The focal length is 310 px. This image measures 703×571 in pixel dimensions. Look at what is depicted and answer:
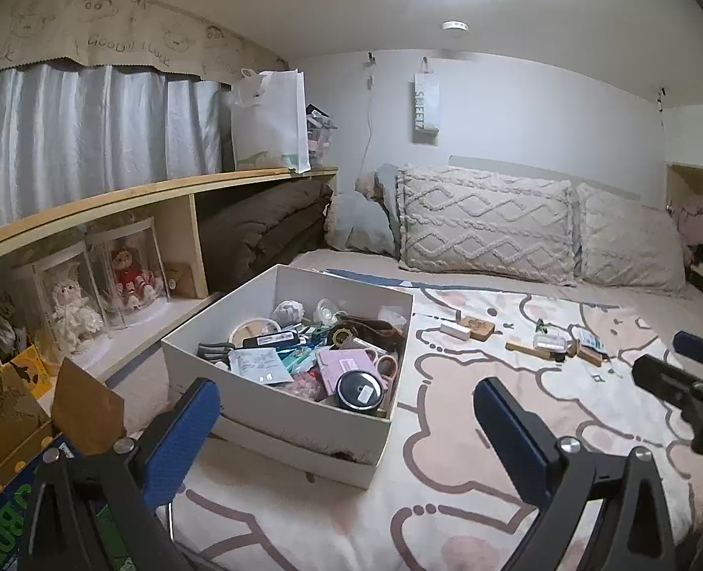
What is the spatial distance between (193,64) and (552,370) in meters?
1.331

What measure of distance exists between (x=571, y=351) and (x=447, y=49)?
1.407 m

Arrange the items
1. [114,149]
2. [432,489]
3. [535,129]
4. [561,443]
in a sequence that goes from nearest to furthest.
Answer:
[561,443] → [432,489] → [114,149] → [535,129]

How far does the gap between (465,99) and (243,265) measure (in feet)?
4.138

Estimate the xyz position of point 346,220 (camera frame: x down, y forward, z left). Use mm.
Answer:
(-235, 1078, 17)

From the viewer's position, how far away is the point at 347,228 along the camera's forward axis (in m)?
1.087

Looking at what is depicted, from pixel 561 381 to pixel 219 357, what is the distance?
54.7 centimetres

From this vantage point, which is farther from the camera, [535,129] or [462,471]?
[535,129]

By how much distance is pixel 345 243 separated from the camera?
1.132 metres

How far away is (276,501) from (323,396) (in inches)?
5.08

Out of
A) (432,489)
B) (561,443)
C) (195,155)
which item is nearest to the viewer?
(561,443)

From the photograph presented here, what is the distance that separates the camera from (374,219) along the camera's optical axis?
1.088 meters

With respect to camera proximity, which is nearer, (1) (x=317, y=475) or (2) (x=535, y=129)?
(1) (x=317, y=475)

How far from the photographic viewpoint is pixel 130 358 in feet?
1.441

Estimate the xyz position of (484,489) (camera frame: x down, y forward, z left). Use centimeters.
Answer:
(22.6, 26.1, -15.1)

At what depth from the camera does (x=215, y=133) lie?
954mm

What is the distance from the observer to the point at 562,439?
2.49 inches

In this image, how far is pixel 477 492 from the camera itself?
259mm

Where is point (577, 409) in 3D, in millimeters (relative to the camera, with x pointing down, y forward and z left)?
(191, 350, -357)

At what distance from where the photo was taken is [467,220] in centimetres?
95.8

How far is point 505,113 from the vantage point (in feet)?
3.781

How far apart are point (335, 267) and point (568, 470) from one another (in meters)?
0.939
